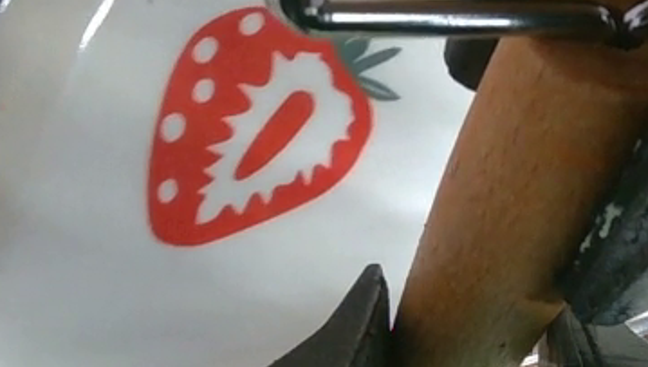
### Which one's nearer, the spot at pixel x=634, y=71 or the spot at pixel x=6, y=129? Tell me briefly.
Should be the spot at pixel x=634, y=71.

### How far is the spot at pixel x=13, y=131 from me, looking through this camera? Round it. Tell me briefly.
Roughly 7 in.

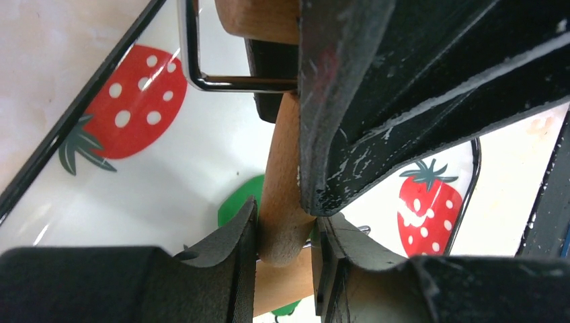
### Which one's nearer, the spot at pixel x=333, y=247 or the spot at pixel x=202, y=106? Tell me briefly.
Should be the spot at pixel x=333, y=247.

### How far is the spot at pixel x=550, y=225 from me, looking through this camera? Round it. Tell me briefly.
Roughly 12 in.

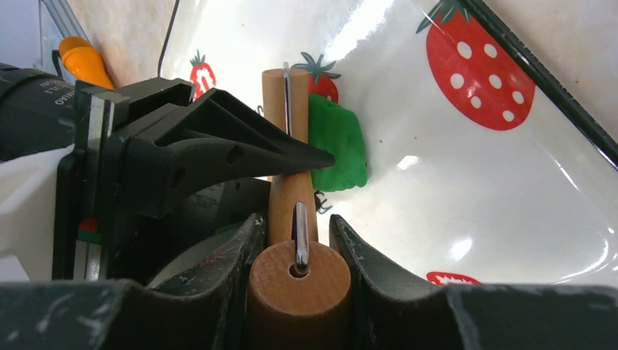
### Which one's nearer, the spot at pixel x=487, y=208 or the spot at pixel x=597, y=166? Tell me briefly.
Should be the spot at pixel x=597, y=166.

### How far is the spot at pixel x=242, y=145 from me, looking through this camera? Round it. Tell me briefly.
Roughly 5 in.

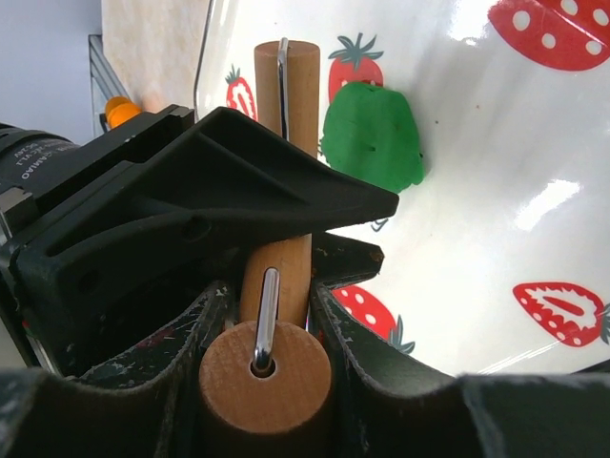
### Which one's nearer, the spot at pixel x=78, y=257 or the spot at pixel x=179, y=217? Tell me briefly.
Should be the spot at pixel x=78, y=257.

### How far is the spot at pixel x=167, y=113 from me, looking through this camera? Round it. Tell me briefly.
Roughly 6 in.

